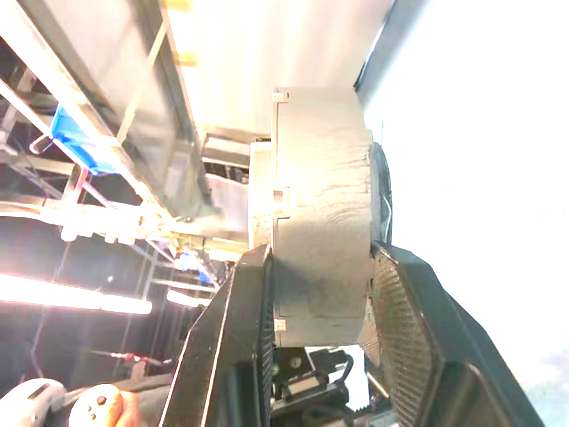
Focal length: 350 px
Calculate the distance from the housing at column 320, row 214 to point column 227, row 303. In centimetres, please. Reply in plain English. approx 3.4 centimetres
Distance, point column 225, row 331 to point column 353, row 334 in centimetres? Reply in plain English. roughly 5.0 centimetres
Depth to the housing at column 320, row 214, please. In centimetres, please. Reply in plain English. It's 9.1 centimetres away.
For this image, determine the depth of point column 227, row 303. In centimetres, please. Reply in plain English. It's about 7.1 centimetres away.
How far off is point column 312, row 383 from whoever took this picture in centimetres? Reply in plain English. That's 20.9 centimetres.
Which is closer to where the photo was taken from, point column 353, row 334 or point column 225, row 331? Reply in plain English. Point column 225, row 331 is nearer the lens.
